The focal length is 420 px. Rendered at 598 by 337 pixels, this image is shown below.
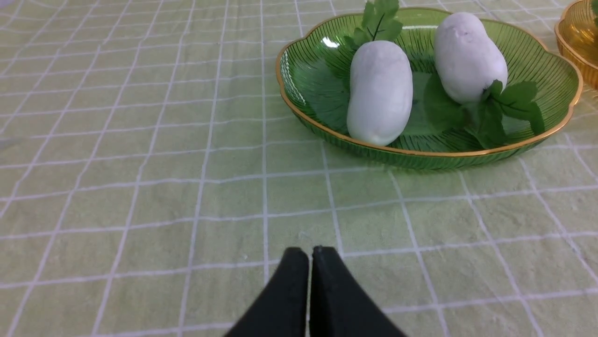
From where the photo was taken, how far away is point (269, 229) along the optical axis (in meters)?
0.284

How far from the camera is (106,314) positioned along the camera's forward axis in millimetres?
242

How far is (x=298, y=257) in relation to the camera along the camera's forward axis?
106 mm

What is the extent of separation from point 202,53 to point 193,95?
0.289 ft

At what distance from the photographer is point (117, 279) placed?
10.19 inches

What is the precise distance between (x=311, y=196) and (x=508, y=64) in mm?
245

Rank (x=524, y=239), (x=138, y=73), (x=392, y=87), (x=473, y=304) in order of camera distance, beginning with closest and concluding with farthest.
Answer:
1. (x=473, y=304)
2. (x=524, y=239)
3. (x=392, y=87)
4. (x=138, y=73)

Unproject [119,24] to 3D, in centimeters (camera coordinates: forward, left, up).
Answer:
(55.0, 23.5, 19.3)

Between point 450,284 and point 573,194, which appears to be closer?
point 450,284

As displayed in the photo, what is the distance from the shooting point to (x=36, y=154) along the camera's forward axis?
1.168ft

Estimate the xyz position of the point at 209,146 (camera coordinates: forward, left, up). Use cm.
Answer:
(35.5, 7.7, 2.3)

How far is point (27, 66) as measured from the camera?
1.552 feet

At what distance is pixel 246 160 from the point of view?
1.112ft

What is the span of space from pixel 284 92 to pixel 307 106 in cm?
3.6

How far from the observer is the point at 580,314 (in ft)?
0.754

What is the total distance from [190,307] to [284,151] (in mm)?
148

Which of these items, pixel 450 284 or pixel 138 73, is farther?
pixel 138 73

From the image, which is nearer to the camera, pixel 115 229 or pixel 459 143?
pixel 115 229

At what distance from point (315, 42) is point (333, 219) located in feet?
0.698

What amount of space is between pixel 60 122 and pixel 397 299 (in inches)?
13.18

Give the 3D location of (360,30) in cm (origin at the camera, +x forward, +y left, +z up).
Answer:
(40.6, -5.7, 13.8)

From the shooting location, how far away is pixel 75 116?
395 millimetres

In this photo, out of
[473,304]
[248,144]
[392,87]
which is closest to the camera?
[473,304]
